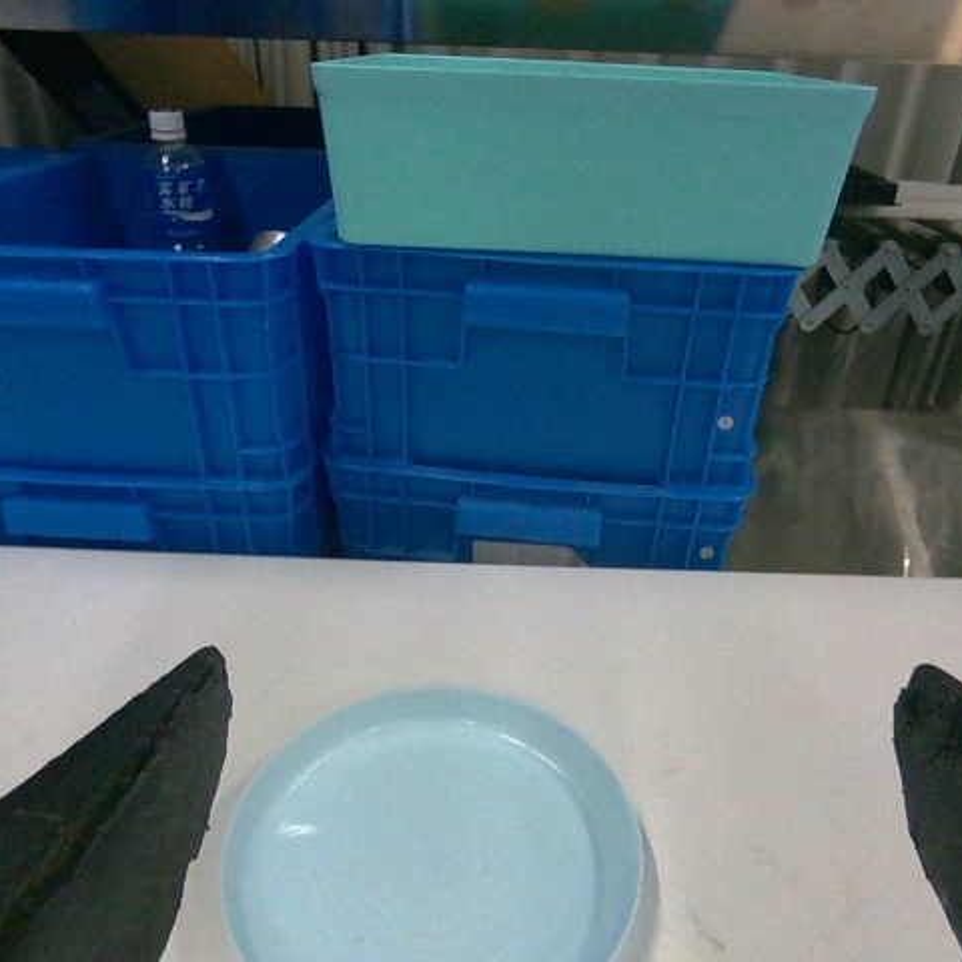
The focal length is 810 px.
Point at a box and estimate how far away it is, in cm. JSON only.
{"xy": [457, 151], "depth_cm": 46.2}
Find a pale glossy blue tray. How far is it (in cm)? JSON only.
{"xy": [429, 826], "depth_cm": 37.9}
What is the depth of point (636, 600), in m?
0.540
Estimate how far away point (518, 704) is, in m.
0.426
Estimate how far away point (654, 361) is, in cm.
52.9
